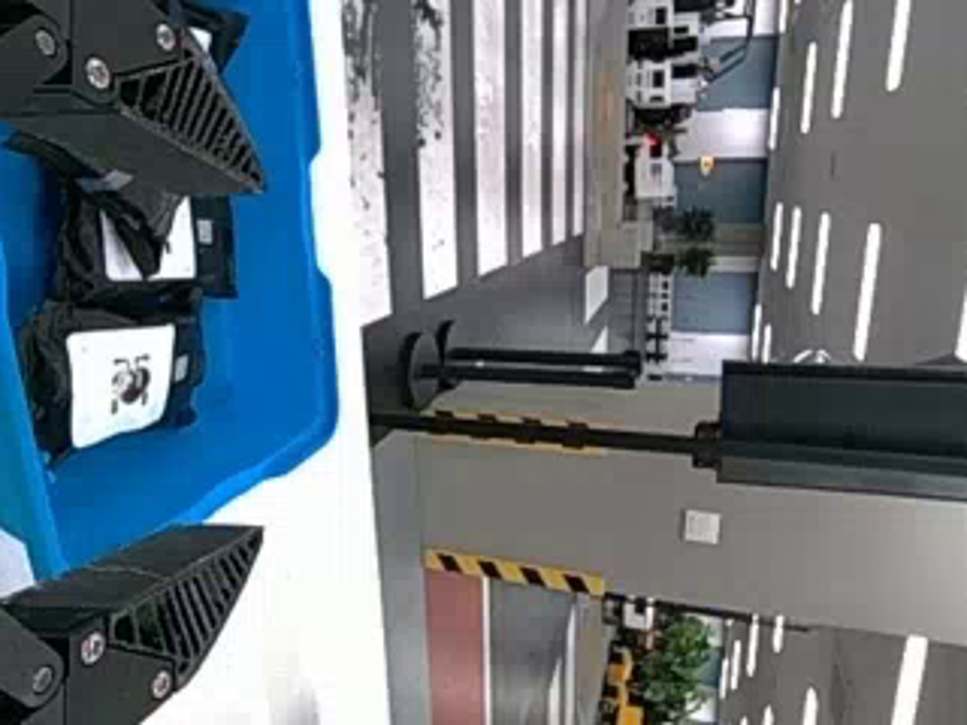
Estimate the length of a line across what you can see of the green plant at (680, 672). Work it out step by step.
Actual size ≈ 98.4 cm
Edge pixels: (643, 665), (702, 676)
Size in the image = √((702 - 643)² + (676 - 665)²) = 60 px
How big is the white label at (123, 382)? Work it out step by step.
Actual size ≈ 5.5 cm
Edge pixels: (120, 329), (126, 431)
Size in the image = √((126 - 120)² + (431 - 329)²) = 102 px
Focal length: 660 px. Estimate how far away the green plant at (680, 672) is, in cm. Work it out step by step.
Depth = focal length × actual size / size in the image = 660 × 98.4 / 60 = 1082.4 cm
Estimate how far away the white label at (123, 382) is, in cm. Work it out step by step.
Depth = focal length × actual size / size in the image = 660 × 5.5 / 102 = 35.6 cm
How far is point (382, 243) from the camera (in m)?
2.357
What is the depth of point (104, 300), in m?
0.340
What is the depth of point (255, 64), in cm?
41.8
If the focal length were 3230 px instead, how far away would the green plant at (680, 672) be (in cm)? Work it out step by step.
Depth = focal length × actual size / size in the image = 3230 × 98.4 / 60 = 5297.2 cm
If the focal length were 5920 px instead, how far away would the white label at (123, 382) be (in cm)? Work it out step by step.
Depth = focal length × actual size / size in the image = 5920 × 5.5 / 102 = 319.2 cm
